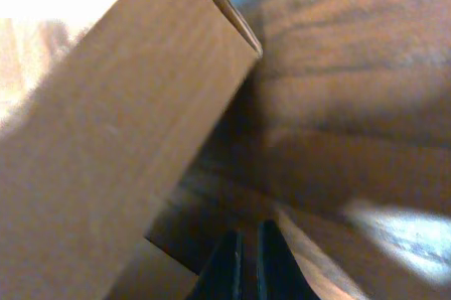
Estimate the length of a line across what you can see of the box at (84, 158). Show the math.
Physical size ≈ 3.6 cm
Opposite edges: (25, 100), (150, 222)
Apparent size = √((150 − 25)² + (222 − 100)²) = 175 px
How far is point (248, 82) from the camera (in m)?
0.108
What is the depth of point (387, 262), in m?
0.078
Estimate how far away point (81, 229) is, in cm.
6.5
